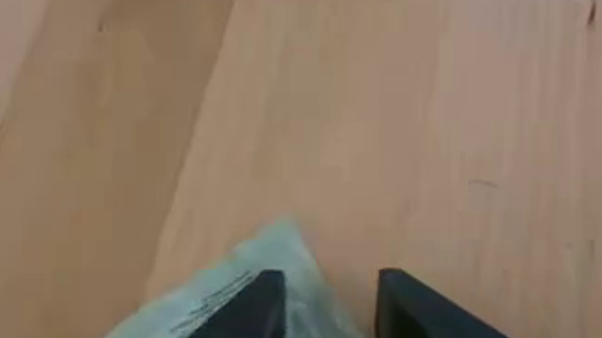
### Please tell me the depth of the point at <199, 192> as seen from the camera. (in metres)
roughly 0.119 metres

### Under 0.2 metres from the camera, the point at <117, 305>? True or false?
true

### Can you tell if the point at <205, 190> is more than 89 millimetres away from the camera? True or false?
true

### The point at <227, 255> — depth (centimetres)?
roughly 11.3 centimetres

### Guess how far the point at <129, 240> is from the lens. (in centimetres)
roughly 11.8 centimetres

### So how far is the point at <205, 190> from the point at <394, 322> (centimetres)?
roughly 4.7 centimetres

